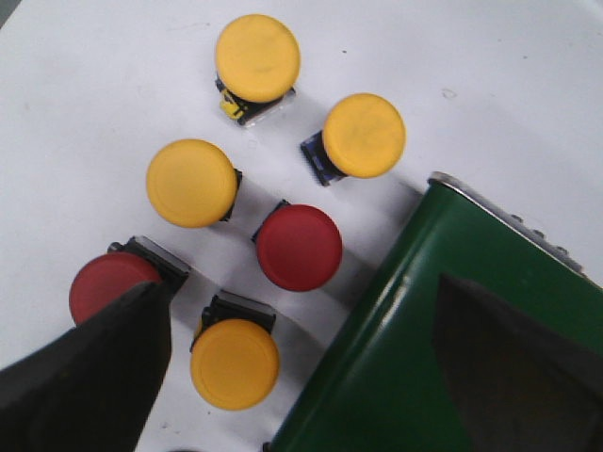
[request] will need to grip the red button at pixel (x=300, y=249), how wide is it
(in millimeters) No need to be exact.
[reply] 37 mm
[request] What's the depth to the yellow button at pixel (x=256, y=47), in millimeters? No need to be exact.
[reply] 204 mm
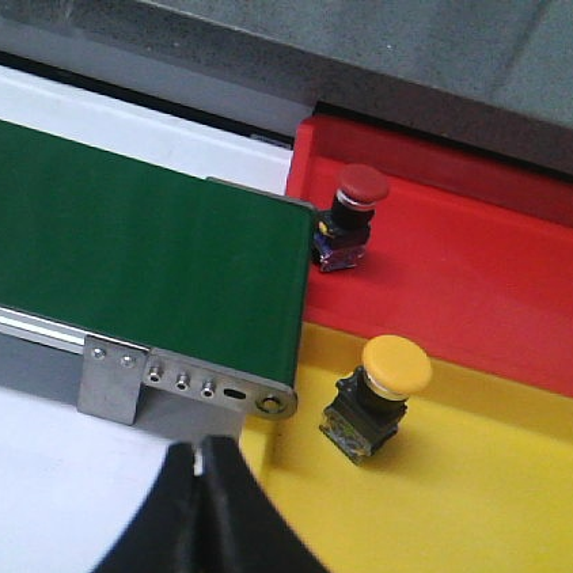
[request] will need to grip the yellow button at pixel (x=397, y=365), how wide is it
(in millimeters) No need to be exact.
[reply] 37 mm
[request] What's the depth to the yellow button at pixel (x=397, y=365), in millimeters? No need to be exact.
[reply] 354 mm
